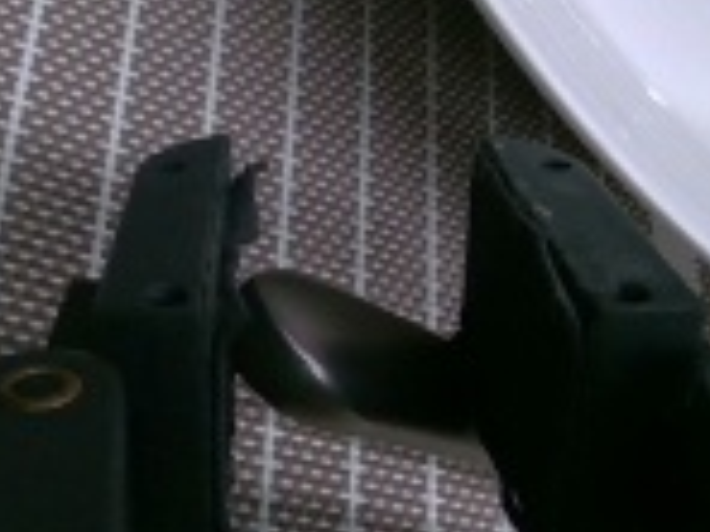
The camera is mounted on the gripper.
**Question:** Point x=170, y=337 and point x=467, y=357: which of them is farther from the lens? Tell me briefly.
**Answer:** Point x=467, y=357 lies farther out.

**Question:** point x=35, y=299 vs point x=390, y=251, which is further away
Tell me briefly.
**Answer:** Point x=390, y=251 is deeper.

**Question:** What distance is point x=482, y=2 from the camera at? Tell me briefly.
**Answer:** Looks like 12.2 cm.

